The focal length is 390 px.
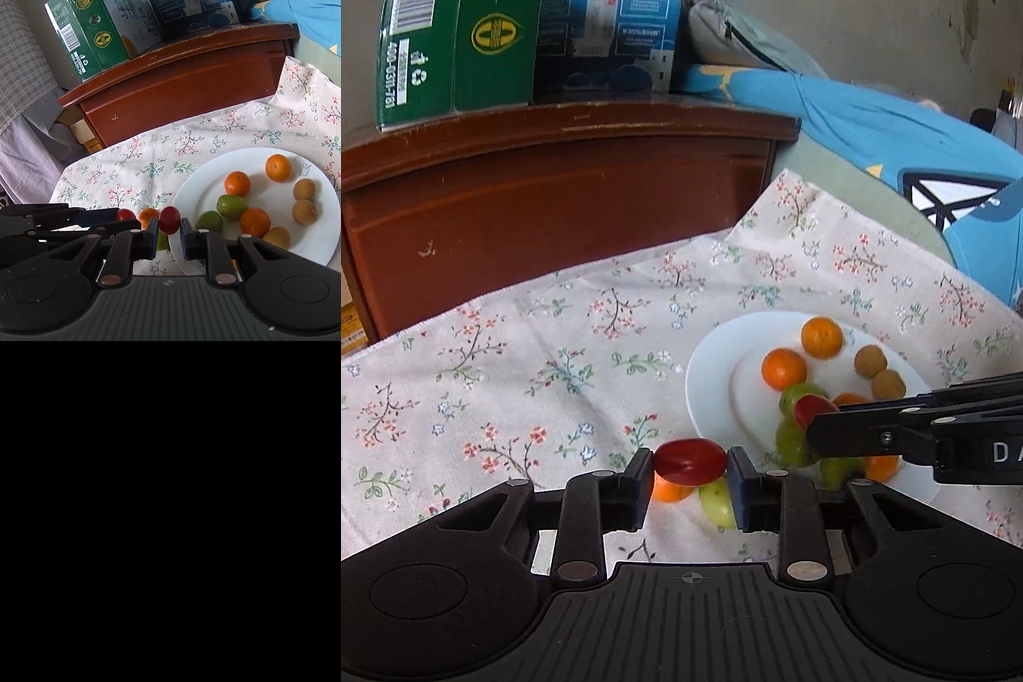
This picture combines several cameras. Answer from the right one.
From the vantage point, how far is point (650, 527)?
7.51 inches

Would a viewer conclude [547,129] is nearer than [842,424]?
No

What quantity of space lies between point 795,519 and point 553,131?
0.943 feet

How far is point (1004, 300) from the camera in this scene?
28.0 cm

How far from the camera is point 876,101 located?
31.8 centimetres

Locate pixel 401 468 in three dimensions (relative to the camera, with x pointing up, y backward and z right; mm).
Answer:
(-77, -189, -177)

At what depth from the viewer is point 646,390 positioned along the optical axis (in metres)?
0.27

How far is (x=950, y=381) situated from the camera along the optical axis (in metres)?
0.32

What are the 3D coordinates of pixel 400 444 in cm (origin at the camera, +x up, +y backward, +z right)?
(-6.4, -20.2, -18.6)

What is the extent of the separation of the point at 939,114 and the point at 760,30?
26.9cm

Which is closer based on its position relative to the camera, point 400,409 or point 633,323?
point 400,409

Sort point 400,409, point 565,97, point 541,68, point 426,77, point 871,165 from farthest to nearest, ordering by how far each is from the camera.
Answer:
point 541,68, point 871,165, point 565,97, point 400,409, point 426,77

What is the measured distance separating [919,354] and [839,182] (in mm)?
206

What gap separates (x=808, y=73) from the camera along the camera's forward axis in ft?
1.44

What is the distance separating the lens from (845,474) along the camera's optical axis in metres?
0.19

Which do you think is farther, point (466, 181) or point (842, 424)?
point (466, 181)

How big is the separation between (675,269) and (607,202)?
10.0 cm

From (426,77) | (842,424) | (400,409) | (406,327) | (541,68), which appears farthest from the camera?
(541,68)

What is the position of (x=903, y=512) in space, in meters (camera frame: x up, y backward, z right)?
(-0.040, -0.075, 0.052)

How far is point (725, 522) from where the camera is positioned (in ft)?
0.61

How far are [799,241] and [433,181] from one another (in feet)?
1.25

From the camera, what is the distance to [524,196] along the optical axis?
0.28m
